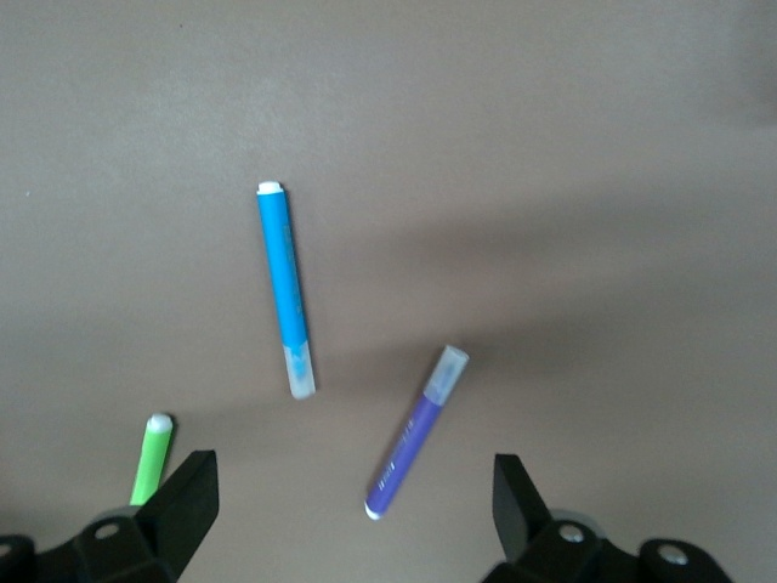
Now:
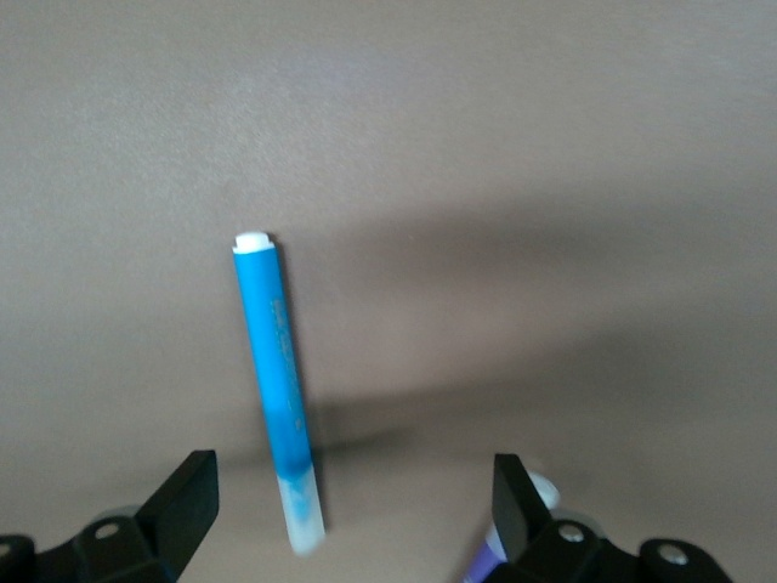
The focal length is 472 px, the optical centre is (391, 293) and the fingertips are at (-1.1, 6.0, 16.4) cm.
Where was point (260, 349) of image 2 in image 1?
[274, 258]
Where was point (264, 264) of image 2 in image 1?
[277, 202]
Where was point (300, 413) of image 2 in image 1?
[299, 303]
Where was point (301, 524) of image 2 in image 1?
[299, 379]
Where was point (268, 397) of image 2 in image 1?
[279, 290]
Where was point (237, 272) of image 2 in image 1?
[259, 207]
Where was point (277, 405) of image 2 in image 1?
[285, 296]
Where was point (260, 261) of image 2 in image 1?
[275, 200]
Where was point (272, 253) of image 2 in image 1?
[282, 195]
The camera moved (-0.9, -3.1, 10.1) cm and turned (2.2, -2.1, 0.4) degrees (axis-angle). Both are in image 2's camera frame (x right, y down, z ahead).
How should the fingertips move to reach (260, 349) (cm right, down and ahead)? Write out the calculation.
Same point in image 1: (274, 258)
Lens distortion: small
Corrected for the turn = (274, 258) rotated by (-2.2, 2.1, -0.4) degrees = (292, 277)
Parallax in y = 277 - 349 = -72 px
Pixels from centre = 277 - 293 = -16 px
Depth = (focal length × move down - pixels from centre × move ahead) / parallax = (472 × (-3.1) - (-16) × 10.1) / (-72) = (-1463.2 - (-161.6)) / (-72) = -1301.6 / (-72) = 18.1 cm
Right of the camera = (x - centre x) × depth / focal length = (260 - 391) × 18.1 / 472 = -5.0 cm
Down from the camera = (y - centre y) × depth / focal length = (349 - 293) × 18.1 / 472 = 2.1 cm
From the fingertips = (right, down, depth) - fingertips = (-5.0, 2.1, 18.1) - (-1.1, 6.0, 16.4) = (-3.9, -3.9, 1.7) cm
Would the fingertips close on that exact spot? no
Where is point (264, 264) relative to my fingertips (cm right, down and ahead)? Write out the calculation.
Same point in image 1: (277, 202)
Lens distortion: small
Corrected for the turn = (277, 202) rotated by (-2.2, 2.1, -0.4) degrees = (295, 222)
Parallax in y = 222 - 264 = -42 px
Pixels from centre = 222 - 293 = -71 px
Depth = (focal length × move down - pixels from centre × move ahead) / parallax = (472 × (-3.1) - (-71) × 10.1) / (-42) = (-1463.2 - (-717.1)) / (-42) = -746.1 / (-42) = 17.8 cm
Right of the camera = (x - centre x) × depth / focal length = (264 - 391) × 17.8 / 472 = -4.8 cm
Down from the camera = (y - centre y) × depth / focal length = (264 - 293) × 17.8 / 472 = -1.1 cm
From the fingertips = (right, down, depth) - fingertips = (-4.8, -1.1, 17.8) - (-1.1, 6.0, 16.4) = (-3.7, -7.1, 1.4) cm
Would the fingertips close on that exact spot? no
